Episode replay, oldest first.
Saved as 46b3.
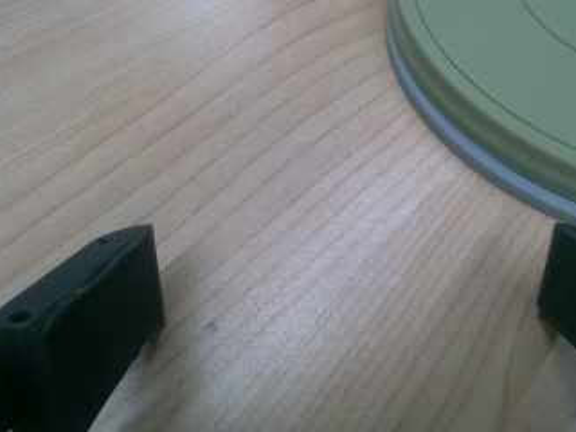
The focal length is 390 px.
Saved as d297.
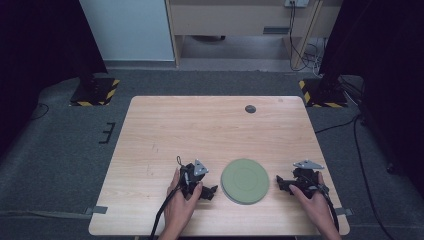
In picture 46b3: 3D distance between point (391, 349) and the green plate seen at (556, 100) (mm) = 84
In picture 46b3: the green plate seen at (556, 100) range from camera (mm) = 106
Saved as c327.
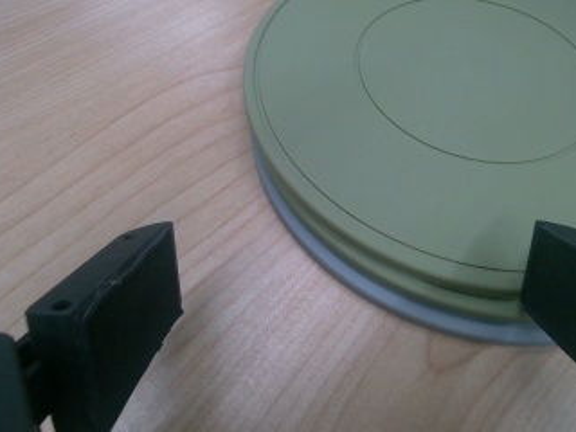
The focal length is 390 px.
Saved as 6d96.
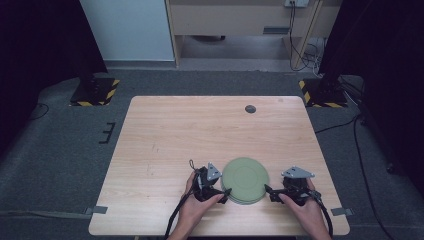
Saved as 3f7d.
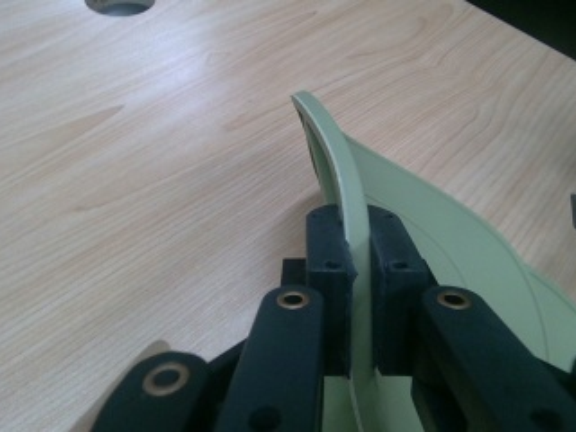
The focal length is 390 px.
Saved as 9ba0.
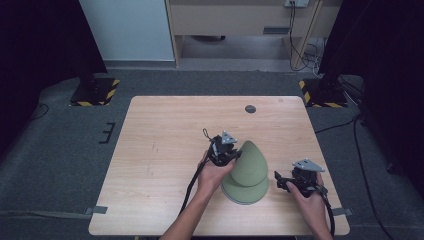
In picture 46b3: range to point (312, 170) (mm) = 114
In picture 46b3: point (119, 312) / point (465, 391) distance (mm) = 75
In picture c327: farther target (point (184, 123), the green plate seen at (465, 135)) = point (184, 123)
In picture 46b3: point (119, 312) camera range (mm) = 71
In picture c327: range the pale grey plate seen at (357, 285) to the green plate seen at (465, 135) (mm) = 51
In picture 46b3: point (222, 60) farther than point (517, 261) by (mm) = 37
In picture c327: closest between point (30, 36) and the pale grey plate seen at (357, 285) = pale grey plate seen at (357, 285)
